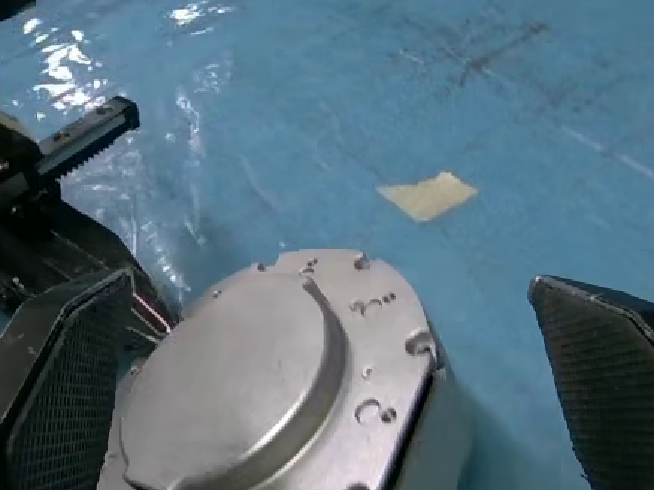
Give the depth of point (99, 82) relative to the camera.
Around 0.35 metres.

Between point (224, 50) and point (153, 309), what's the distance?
~0.22 metres

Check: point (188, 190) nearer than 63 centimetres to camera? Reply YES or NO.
YES

